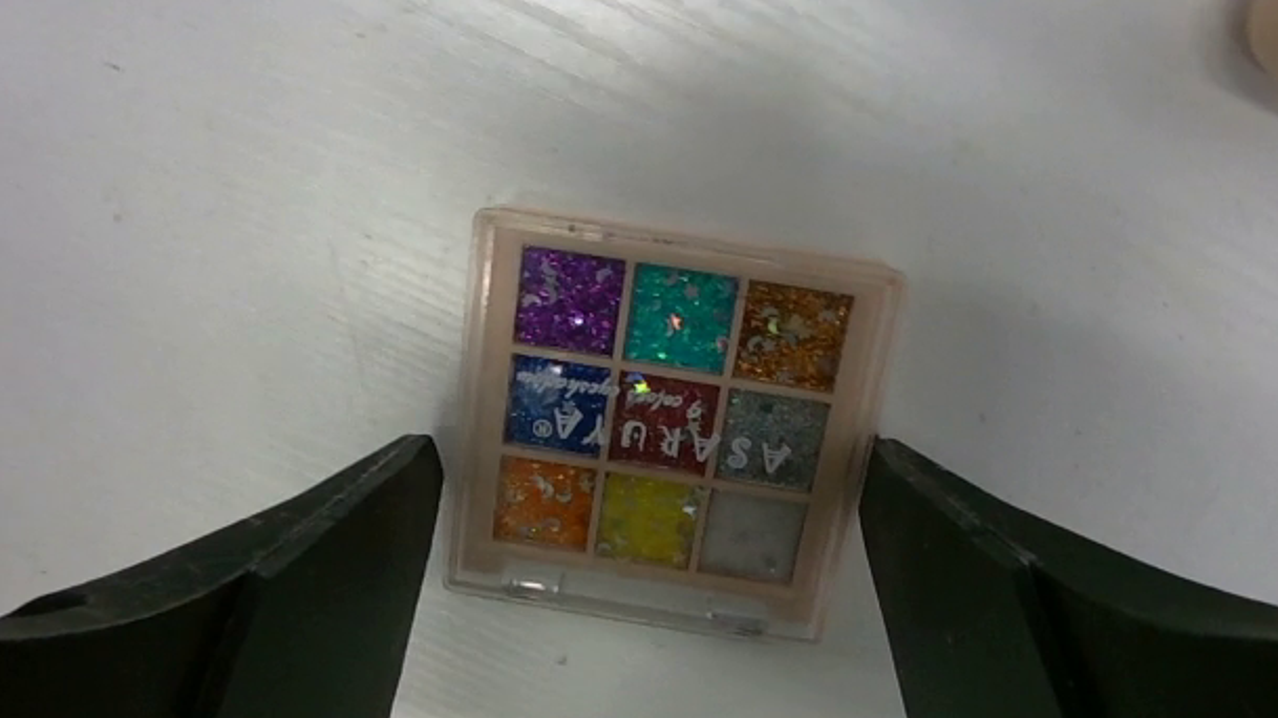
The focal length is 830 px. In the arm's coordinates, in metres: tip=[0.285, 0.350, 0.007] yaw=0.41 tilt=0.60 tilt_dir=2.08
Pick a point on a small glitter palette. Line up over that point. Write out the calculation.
Small glitter palette: pixel (672, 389)
Spot straight below the gripper: (643, 454)
Error right in the picture ~ 0.005 m
Error up in the picture ~ 0.012 m
Picture right, in the arm's axes = (cos(yaw), sin(yaw)) = (cos(0.41), sin(0.41)) = (0.917, 0.399)
Picture up, in the arm's axes = (-sin(yaw), cos(yaw)) = (-0.399, 0.917)
Move = error right * picture right + error up * picture up = 0.005 * (0.917, 0.399) + 0.012 * (-0.399, 0.917) = (0.000, 0.013) m
Target = tip + move = (0.285, 0.350) + (0.000, 0.013) = (0.285, 0.363) m
Length of the move = sqrt(0.000**2 + 0.013**2) = 0.013 m
Lined up to begin with (within 0.02 m)? 0.013 < 0.02, so yes
